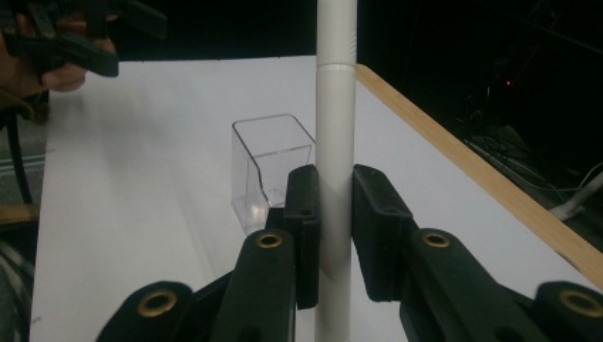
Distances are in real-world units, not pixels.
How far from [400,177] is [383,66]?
1.280 meters

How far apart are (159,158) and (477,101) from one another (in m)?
1.971

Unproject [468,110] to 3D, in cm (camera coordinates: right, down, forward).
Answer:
(100.5, -36.1, 184.6)

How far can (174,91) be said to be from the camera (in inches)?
18.72

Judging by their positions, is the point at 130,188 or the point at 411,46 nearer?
the point at 130,188

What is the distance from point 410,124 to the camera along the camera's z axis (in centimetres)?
57.4

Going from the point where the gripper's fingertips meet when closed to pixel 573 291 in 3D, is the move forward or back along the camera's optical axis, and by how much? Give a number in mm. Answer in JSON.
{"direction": "back", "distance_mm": 58}

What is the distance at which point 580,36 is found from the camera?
157.6cm

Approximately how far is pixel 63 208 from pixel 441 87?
1771 millimetres

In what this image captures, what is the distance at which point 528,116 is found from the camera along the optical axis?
1878 millimetres

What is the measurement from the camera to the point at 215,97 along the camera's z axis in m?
0.487

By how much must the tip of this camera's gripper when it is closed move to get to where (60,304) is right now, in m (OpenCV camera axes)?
(-0.192, 0.095, 0.121)

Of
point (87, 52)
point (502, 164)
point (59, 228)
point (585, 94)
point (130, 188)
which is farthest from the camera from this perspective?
point (502, 164)

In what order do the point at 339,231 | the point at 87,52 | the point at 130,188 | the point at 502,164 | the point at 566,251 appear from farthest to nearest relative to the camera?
the point at 502,164, the point at 566,251, the point at 130,188, the point at 87,52, the point at 339,231

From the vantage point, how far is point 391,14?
4.577 ft

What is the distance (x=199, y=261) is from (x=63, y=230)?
12.7cm

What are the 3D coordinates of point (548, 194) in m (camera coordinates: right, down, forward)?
(1.378, 0.133, 1.710)

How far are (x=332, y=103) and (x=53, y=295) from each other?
0.274 m

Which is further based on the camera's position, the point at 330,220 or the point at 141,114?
the point at 141,114

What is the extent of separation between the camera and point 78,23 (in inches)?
12.64

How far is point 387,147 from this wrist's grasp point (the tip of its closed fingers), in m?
0.383

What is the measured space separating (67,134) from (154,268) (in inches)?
8.71

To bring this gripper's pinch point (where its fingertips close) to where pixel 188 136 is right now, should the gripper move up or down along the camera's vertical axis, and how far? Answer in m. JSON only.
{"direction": "up", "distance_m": 0.052}

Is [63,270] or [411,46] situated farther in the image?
[411,46]

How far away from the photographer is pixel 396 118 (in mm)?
541

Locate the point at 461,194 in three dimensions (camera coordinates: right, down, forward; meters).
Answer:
(0.219, 0.033, 0.421)

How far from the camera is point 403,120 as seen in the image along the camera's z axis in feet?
1.779
